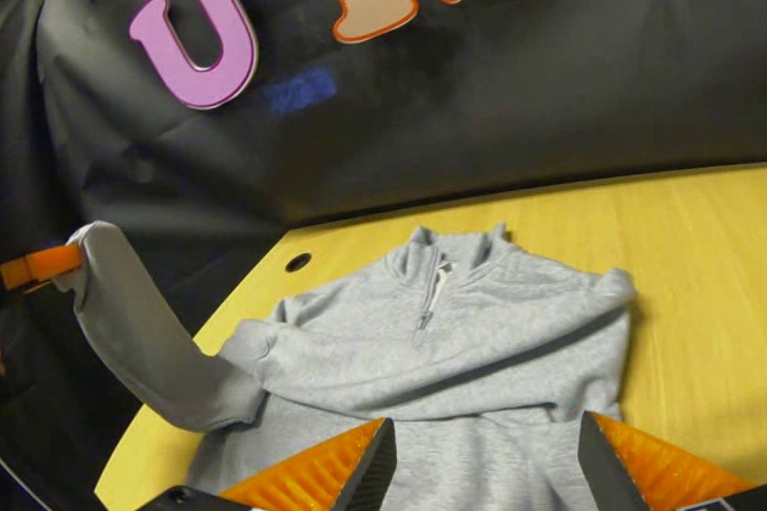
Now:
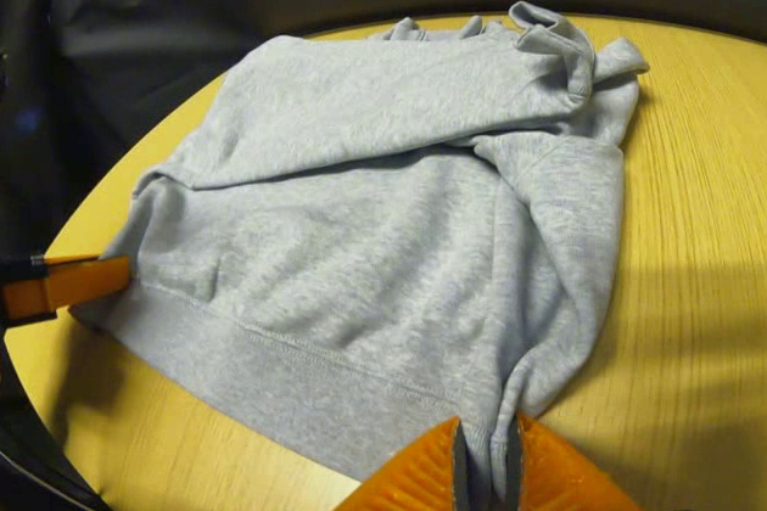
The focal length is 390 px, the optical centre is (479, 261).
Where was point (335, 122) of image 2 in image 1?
[393, 389]
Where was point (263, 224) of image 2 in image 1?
hidden
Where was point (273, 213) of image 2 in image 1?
hidden
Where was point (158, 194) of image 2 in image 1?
[247, 439]
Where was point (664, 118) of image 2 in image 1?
[671, 332]
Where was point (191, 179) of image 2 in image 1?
[272, 424]
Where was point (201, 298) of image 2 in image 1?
out of view
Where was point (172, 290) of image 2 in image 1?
out of view
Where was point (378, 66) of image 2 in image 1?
[414, 319]
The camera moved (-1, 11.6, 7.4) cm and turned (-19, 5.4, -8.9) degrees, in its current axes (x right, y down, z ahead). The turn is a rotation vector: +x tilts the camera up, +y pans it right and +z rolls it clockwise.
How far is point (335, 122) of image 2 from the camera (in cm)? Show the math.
In image 1: (393, 389)
Lens distortion: too large to triangulate
Estimated depth ≈ 25.1 cm
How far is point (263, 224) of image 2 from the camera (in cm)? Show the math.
In image 1: hidden, so can't triangulate
Estimated depth ≈ 20.5 cm
